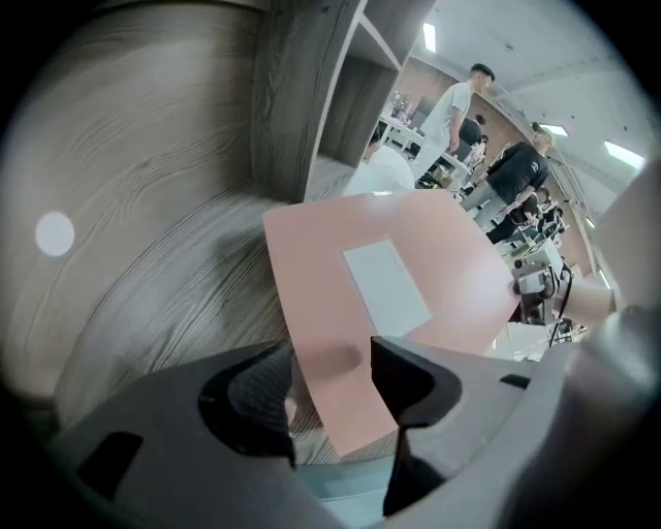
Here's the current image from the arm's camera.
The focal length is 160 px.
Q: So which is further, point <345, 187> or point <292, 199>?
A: point <345, 187>
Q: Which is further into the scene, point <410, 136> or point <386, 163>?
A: point <410, 136>
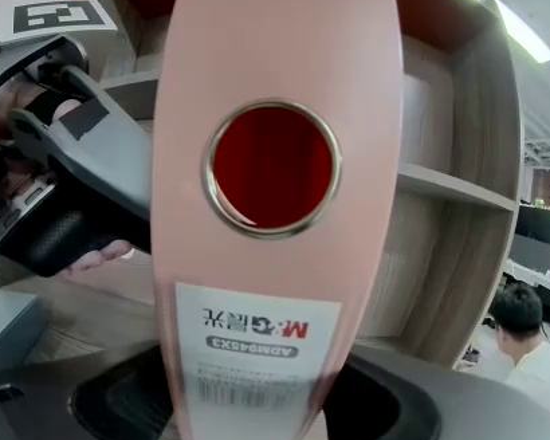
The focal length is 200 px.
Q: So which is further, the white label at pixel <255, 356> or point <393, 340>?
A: point <393, 340>
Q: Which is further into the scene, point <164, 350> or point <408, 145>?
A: point <408, 145>
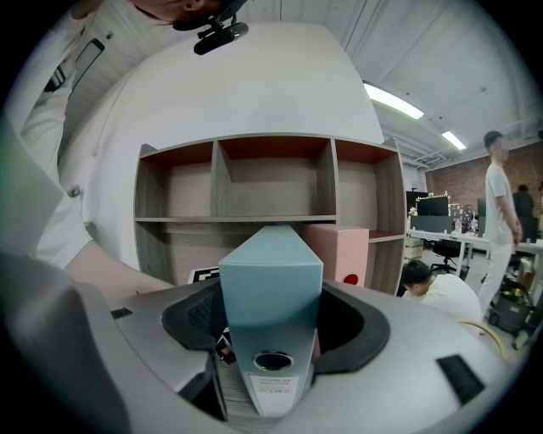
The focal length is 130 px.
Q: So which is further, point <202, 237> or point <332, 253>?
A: point <202, 237>
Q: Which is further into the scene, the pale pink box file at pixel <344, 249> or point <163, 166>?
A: point <163, 166>
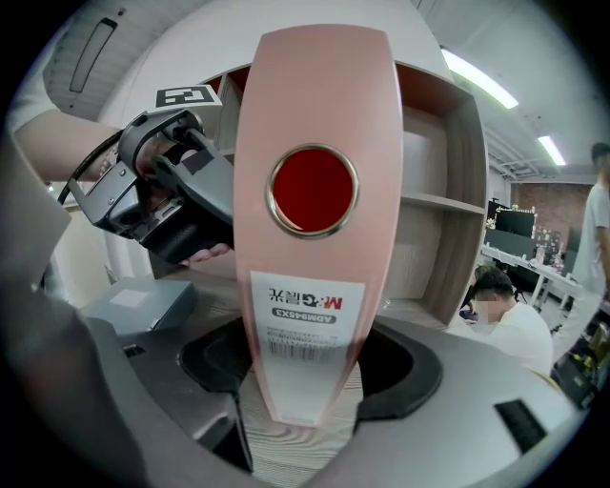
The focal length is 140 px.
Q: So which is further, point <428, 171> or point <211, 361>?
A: point <428, 171>
